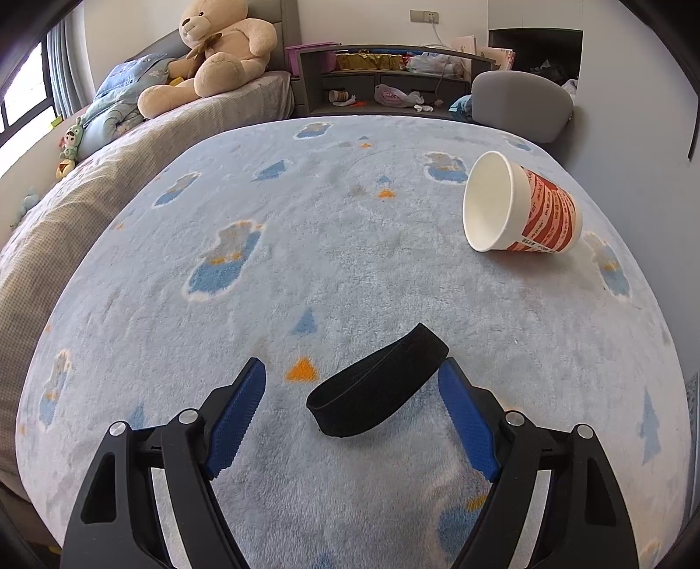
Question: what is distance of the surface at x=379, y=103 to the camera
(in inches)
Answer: Around 39.1 in.

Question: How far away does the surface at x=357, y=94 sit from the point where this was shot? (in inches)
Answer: Approximately 42.1 in.

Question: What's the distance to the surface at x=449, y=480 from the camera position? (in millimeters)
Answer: About 94 mm.

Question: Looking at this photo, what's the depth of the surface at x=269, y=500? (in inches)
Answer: 3.6 in, roughly.

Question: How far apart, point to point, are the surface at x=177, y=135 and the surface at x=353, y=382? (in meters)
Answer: That's roughly 0.750 m.

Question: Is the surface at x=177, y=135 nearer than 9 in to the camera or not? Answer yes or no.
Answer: No

